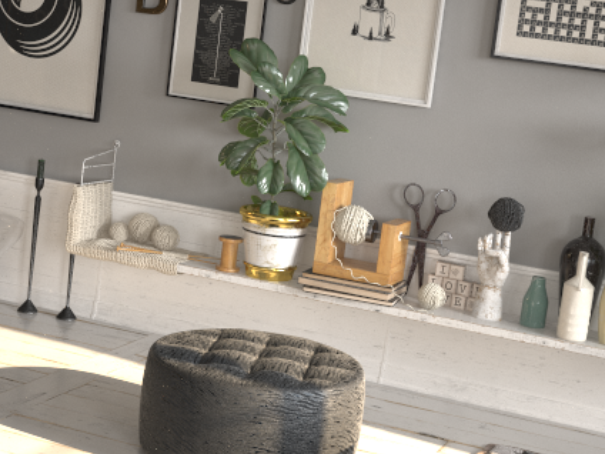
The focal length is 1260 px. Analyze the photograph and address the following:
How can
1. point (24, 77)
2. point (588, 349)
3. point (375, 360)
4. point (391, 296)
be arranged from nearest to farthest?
point (588, 349)
point (391, 296)
point (375, 360)
point (24, 77)

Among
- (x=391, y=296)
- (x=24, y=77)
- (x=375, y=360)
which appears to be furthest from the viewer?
(x=24, y=77)

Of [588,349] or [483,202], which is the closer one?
[588,349]

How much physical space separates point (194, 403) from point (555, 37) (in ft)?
6.80

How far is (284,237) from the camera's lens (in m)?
5.06

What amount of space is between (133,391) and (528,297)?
1.54m

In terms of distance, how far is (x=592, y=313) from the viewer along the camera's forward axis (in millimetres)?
4823

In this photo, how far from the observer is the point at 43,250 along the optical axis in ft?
19.1

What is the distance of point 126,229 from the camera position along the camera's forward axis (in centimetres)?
552

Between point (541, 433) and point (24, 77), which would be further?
point (24, 77)

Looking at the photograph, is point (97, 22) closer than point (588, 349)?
No

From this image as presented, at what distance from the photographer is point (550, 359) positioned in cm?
501

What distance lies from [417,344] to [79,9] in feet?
6.87

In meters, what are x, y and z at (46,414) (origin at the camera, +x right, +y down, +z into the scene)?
(-0.88, 0.64, 4.37)

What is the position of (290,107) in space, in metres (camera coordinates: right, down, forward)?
(-0.05, -0.47, 4.96)

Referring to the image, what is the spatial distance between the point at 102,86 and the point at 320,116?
1.12 metres

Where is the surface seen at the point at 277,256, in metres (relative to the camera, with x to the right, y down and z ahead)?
(-0.10, 0.12, 5.08)

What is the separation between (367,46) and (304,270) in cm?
98

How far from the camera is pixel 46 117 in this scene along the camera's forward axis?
226 inches

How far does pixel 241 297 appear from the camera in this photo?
548cm

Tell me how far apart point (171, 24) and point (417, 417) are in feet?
6.53

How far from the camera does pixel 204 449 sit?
12.7 ft

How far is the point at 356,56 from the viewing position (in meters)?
5.16
